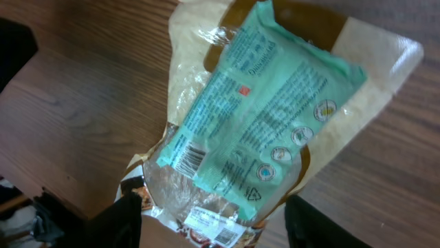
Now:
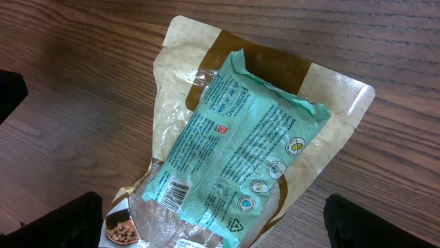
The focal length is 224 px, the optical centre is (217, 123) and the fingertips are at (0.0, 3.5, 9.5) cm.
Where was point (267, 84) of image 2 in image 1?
[297, 39]
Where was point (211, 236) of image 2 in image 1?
[226, 205]
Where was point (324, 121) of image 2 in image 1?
[358, 84]
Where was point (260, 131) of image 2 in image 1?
[286, 92]
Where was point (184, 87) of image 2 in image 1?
[202, 46]
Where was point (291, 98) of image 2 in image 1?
[324, 55]
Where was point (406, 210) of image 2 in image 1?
out of view
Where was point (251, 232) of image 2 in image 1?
[269, 202]
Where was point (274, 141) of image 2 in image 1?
[301, 104]
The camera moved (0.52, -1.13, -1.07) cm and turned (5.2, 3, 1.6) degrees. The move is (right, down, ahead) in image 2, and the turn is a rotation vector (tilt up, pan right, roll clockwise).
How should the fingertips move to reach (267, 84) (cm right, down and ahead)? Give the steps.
Same point in image 1: (297, 39)
Lens distortion: small
With the camera's turn undone = (297, 39) rotated by (-5.2, -3, -1.6) degrees = (280, 61)
Disparity in y = 61 - 84 = -23 px
Pixels from centre = 61 - 123 = -62 px
Depth = (focal length * move down - pixels from centre * move ahead) / disparity = (224 * (-1.13) - (-62) * (-1.07)) / (-23) = (-253.12 - 66.34) / (-23) = -319.46 / (-23) = 13.9 cm
Right of the camera = (x - centre x) * depth / focal length = (267 - 217) * 13.9 / 224 = 3.1 cm
Down from the camera = (y - centre y) * depth / focal length = (84 - 123) * 13.9 / 224 = -2.4 cm
From the fingertips = (right, down, depth) - fingertips = (3.1, -2.4, 13.9) - (0.0, 3.5, 9.5) = (3.1, -5.9, 4.4) cm
Is that point where the fingertips would close? no
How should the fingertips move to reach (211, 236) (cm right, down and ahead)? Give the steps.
Same point in image 1: (226, 205)
Lens distortion: small
With the camera's turn undone = (226, 205) rotated by (-5.2, -3, -1.6) degrees = (217, 229)
Disparity in y = 229 - 236 = -7 px, too small to triangulate
Estimated depth ~ 18.0 cm
Right of the camera = (x - centre x) * depth / focal length = (211 - 217) * 18.0 / 224 = -0.5 cm
Down from the camera = (y - centre y) * depth / focal length = (236 - 123) * 18.0 / 224 = 9.1 cm
From the fingertips = (right, down, depth) - fingertips = (-0.5, 9.1, 18.0) - (0.0, 3.5, 9.5) = (-0.5, 5.6, 8.5) cm
Is that point where the fingertips would close? no
